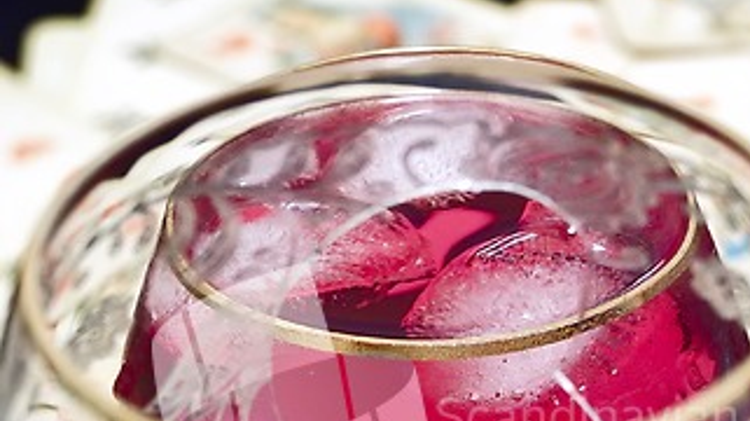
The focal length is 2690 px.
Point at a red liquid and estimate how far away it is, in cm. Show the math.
Pixel: (421, 396)
Edges: (122, 396), (744, 354)
Apparent size = √((744 - 122)² + (396 - 354)²) = 623 px
Real size ≈ 6.4 cm
Depth = focal length × real size / apparent size = 2690 × 6.4 / 623 = 27.6 cm
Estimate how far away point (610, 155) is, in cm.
30.0
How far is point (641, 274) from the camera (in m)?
0.28
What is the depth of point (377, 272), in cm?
29.0
